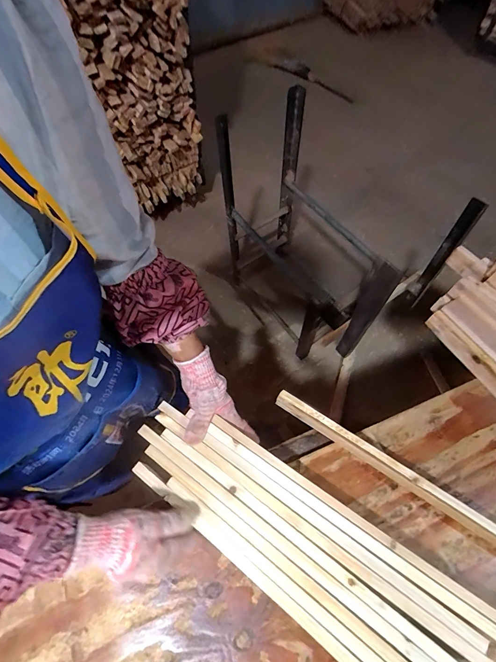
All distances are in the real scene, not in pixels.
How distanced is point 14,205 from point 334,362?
1.228m

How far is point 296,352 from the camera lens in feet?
4.183

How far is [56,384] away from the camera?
0.954 feet

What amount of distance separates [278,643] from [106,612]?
22.2cm

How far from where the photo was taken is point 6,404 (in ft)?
0.868

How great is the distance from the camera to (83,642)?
383 millimetres

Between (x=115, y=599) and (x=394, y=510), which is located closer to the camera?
(x=115, y=599)

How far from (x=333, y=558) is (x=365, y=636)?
0.078 meters

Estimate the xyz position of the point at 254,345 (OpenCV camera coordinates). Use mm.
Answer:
(26, 64, 1342)

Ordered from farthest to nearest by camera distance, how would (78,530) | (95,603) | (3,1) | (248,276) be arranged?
(248,276) > (95,603) > (78,530) > (3,1)

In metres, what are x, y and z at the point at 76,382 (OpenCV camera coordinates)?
(-0.168, 0.051, 0.303)

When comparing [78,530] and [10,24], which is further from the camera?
[78,530]

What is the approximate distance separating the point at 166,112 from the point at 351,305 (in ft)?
3.301

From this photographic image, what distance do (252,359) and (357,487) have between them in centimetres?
88.1

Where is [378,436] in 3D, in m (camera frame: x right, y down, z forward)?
(0.211, 0.171, 0.504)

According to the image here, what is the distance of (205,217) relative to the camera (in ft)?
5.488

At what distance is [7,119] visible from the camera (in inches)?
7.21

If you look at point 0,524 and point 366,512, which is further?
point 366,512

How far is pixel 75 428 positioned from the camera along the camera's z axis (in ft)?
1.259

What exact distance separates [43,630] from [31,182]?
51.8 cm

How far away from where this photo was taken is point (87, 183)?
26.3cm

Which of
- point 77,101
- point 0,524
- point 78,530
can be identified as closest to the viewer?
point 77,101

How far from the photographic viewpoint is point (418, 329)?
4.386 ft
